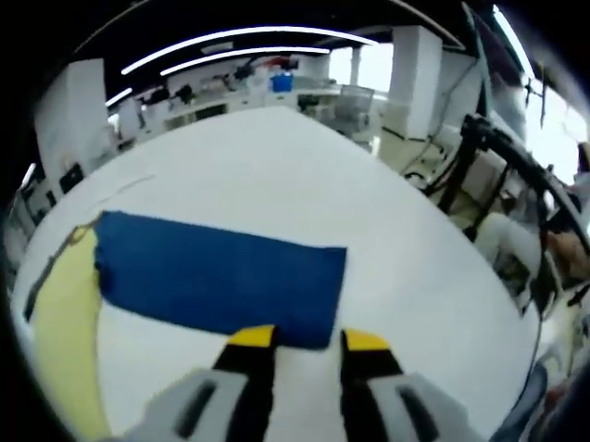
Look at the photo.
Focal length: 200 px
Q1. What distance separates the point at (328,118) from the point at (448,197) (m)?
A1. 2.22 meters.

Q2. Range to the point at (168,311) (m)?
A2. 0.13 meters.

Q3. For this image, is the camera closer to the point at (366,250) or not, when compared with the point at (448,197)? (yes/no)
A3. Yes.

